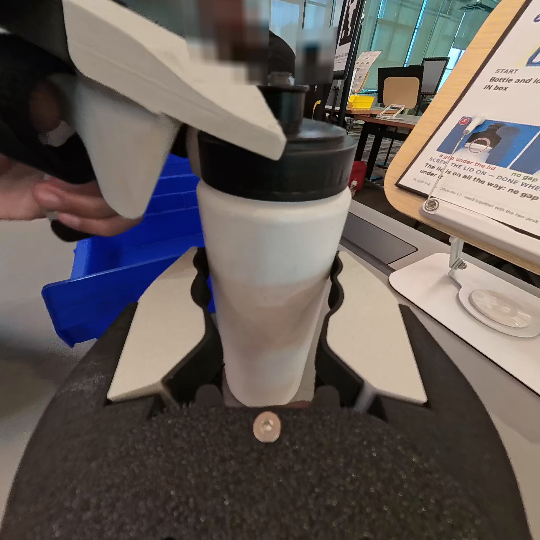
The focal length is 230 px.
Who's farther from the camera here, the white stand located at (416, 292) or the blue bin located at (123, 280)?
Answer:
white stand
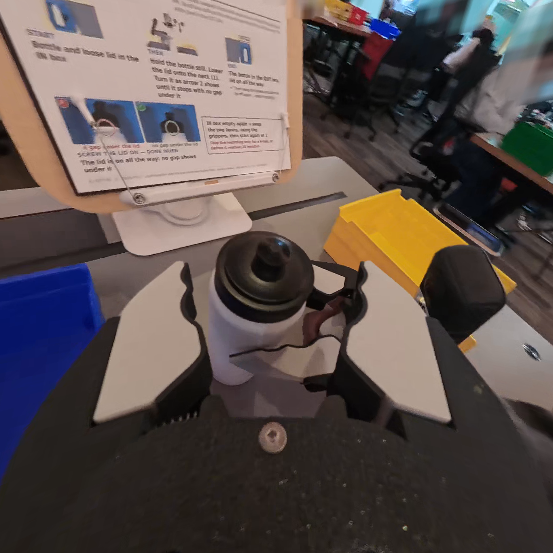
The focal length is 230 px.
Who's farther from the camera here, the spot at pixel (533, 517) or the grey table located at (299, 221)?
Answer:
grey table located at (299, 221)
